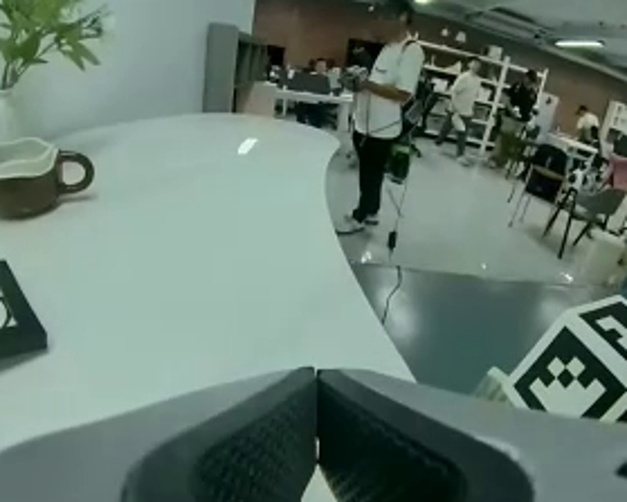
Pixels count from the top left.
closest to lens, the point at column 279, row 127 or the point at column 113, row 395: The point at column 113, row 395.
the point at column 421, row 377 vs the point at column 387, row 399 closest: The point at column 387, row 399.
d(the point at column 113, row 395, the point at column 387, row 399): 6.8 inches.
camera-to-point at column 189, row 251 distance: 12.4 inches.
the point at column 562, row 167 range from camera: 81.3 inches.
